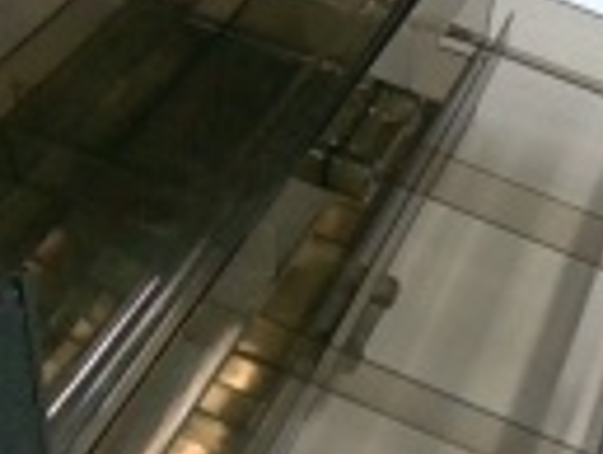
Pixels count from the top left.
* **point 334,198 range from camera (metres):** 0.227
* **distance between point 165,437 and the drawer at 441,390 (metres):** 0.110
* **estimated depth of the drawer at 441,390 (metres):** 0.274
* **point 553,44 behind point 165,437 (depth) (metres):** 0.134
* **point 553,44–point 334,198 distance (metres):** 0.127
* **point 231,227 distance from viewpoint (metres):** 0.186
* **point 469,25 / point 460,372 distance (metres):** 0.101
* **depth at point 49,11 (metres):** 0.290
